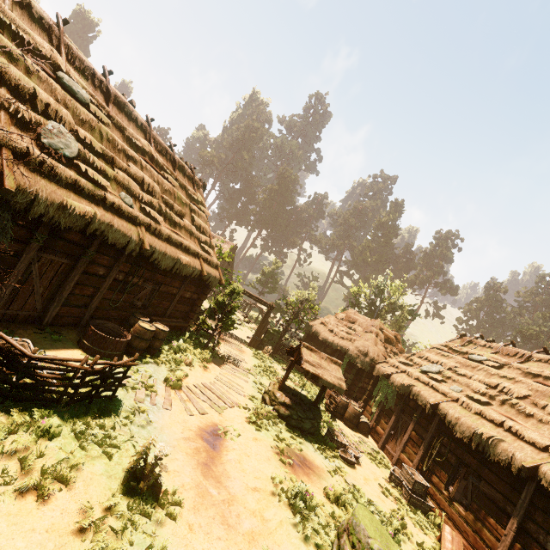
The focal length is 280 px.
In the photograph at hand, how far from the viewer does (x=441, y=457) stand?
1062 centimetres

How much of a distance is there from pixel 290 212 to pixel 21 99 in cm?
5880

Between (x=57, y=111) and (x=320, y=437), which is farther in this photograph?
(x=320, y=437)

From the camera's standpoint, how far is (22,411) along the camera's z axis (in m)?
4.76

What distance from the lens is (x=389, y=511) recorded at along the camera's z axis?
8.54m

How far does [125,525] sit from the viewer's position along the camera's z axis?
13.7 feet

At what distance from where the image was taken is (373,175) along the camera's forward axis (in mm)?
74562

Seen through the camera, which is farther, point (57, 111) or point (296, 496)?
point (57, 111)

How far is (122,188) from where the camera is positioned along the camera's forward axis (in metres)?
9.10

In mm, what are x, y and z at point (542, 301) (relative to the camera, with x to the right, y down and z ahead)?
(49889, 4885, 51250)

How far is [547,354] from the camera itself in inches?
513

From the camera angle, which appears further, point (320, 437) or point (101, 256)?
point (320, 437)

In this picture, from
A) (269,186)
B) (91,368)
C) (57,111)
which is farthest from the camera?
(269,186)

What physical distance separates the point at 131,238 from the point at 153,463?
637 centimetres

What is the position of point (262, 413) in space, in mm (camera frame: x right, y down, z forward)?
(-461, 5130, 10164)

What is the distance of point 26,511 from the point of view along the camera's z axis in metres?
3.57

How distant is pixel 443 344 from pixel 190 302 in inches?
618

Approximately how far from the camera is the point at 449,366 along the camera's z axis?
14391 mm

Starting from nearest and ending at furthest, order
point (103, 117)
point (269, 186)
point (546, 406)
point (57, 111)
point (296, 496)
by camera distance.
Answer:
point (296, 496)
point (57, 111)
point (103, 117)
point (546, 406)
point (269, 186)

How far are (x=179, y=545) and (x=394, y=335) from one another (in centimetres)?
2037

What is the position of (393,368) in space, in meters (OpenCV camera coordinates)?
(7.05, 5.56, 16.41)

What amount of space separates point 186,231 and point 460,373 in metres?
14.8

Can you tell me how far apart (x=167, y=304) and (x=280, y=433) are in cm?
732
